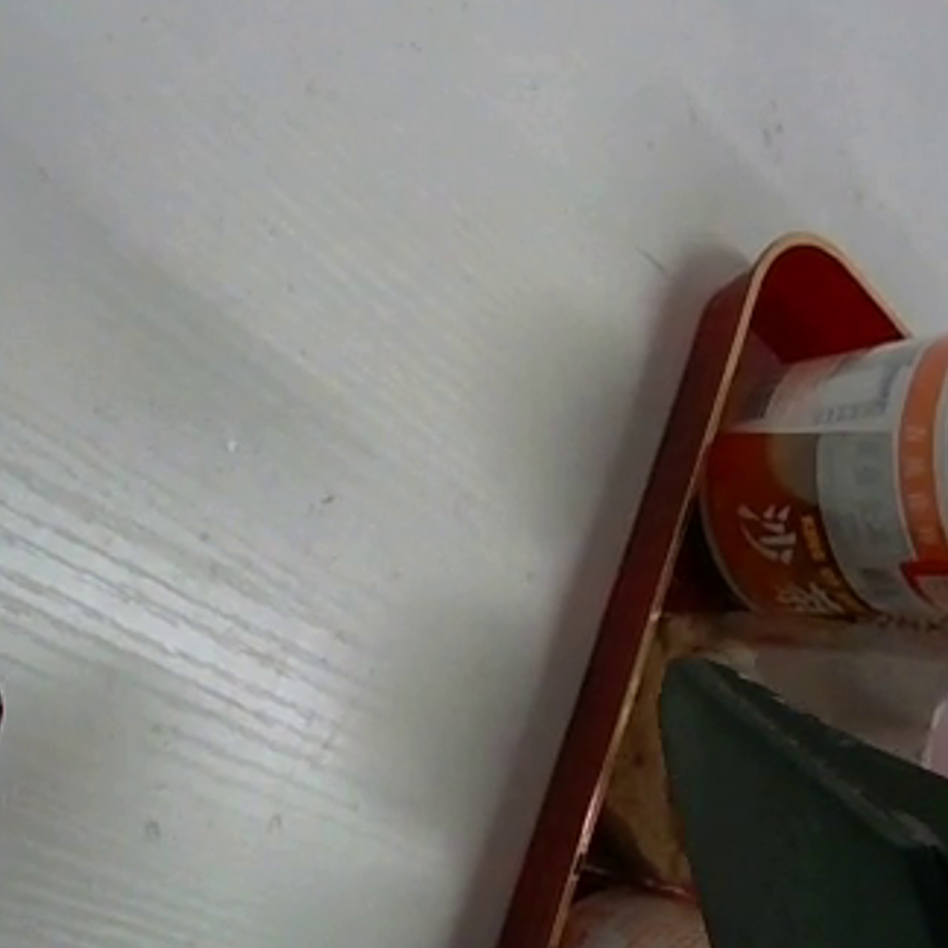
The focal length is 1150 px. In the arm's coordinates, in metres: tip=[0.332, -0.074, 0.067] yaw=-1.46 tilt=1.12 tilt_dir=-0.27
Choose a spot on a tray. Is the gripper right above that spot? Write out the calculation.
Tray: at (806, 305)
Where the gripper would land: (132, 686)
Gap right in the image ≈ 0.182 m
Gap up in the image ≈ 0.098 m
Image right, in the arm's axes = (cos(yaw), sin(yaw)) = (cos(-1.46), sin(-1.46)) = (0.111, -0.994)
Image up, in the arm's axes = (-sin(yaw), cos(yaw)) = (0.994, 0.111)
Move = gap right × image right + gap up × image up = 0.182 × (0.111, -0.994) + 0.098 × (0.994, 0.111) = (0.118, -0.170) m
Goal = tip + move = (0.332, -0.074) + (0.118, -0.170) = (0.450, -0.244) m
Length of the move = √(0.118² + (-0.170)²) = 0.207 m
Lined up (within 0.02 m)? 0.207 ≥ 0.02, so no
